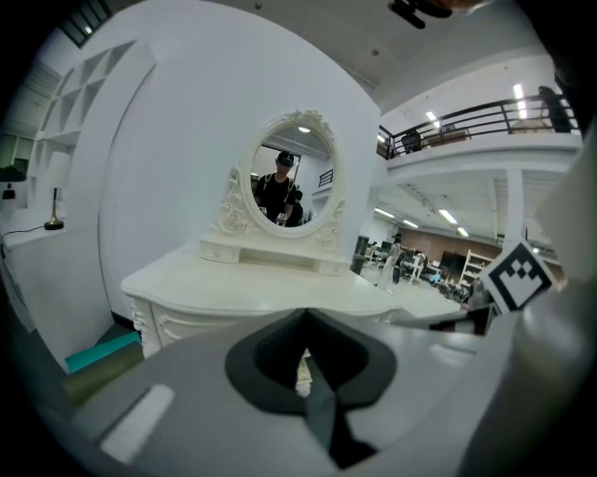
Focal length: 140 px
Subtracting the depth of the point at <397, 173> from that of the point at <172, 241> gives -188.6 cm.
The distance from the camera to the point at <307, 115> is 59.4 cm.
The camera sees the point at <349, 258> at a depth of 86.3 cm.
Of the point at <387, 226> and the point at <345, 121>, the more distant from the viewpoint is the point at <387, 226>.
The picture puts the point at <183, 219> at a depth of 55.5 cm.
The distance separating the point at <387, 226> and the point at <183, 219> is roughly 572.6 cm.
